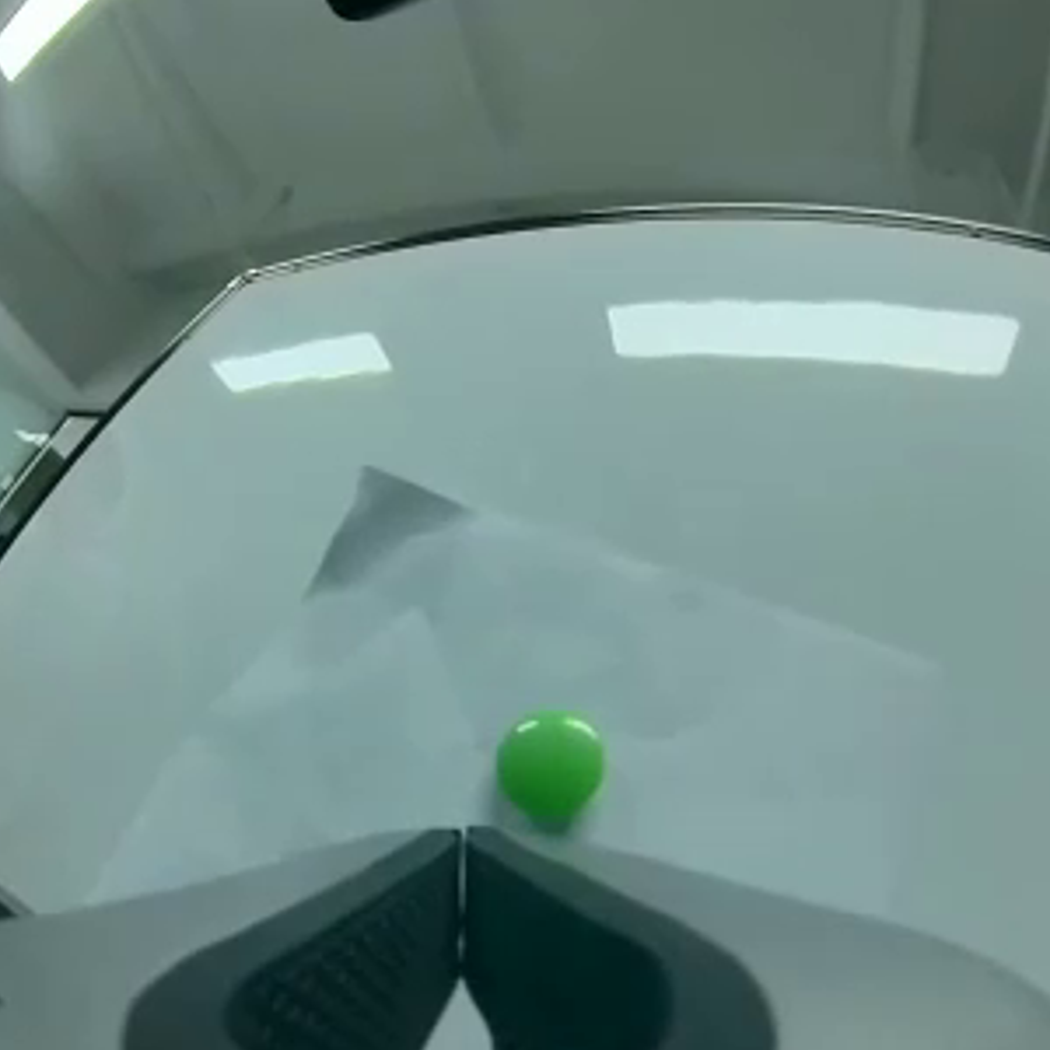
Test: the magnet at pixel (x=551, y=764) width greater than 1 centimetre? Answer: yes
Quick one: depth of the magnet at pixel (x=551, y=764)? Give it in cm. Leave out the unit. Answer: 13.9
